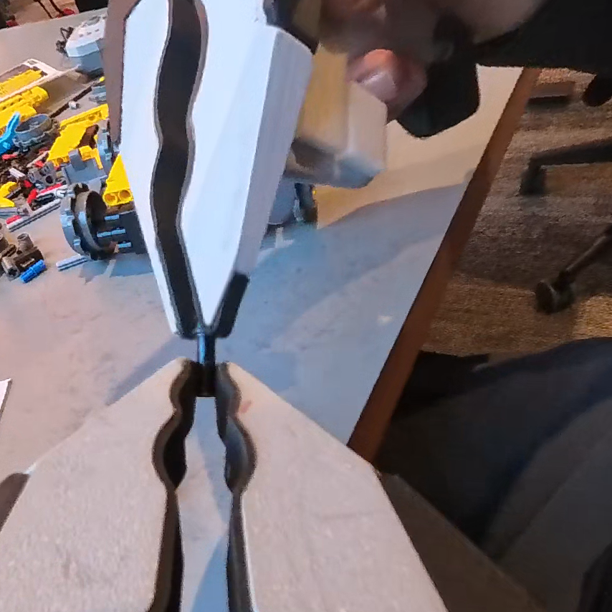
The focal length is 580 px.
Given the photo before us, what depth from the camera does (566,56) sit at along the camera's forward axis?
24.6 centimetres

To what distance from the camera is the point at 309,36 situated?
142mm

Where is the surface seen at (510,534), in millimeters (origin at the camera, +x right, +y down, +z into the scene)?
(96, 113, 280)

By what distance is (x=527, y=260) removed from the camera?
1311mm

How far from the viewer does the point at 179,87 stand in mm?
170

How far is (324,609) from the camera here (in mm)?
68

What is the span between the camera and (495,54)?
0.799 feet

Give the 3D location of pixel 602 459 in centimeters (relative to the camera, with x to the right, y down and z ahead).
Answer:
(12.7, 7.2, 27.1)

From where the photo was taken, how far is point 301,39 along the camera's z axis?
141mm

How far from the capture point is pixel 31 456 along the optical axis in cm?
21.2

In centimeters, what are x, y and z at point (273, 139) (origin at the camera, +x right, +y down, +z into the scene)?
(-0.9, -3.5, 14.0)

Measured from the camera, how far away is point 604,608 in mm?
194
